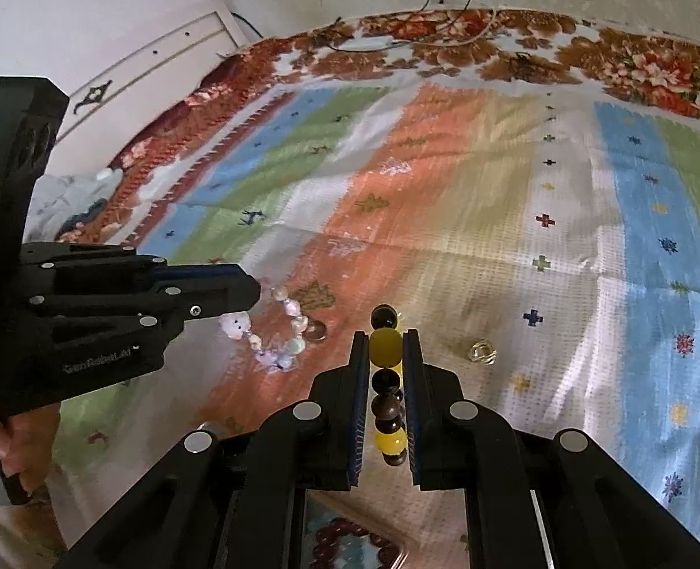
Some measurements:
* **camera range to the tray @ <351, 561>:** 17.2 cm
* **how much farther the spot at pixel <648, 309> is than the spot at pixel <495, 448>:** 15.5 cm
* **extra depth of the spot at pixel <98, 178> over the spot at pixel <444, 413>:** 56.4 cm
